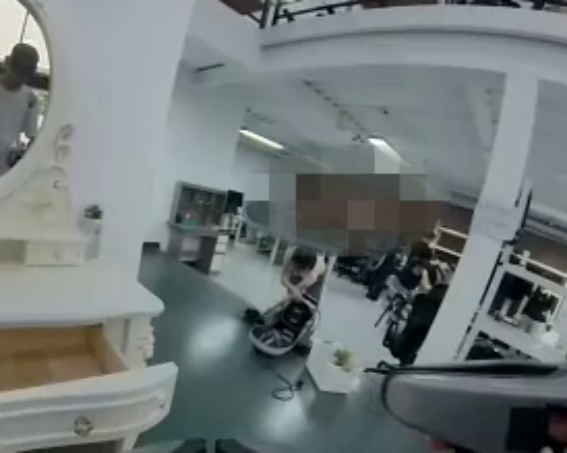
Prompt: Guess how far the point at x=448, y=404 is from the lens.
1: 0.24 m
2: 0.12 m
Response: 2: 0.12 m

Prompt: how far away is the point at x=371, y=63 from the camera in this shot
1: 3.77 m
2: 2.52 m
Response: 2: 2.52 m

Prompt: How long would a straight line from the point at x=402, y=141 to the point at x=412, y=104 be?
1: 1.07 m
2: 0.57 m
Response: 1: 1.07 m

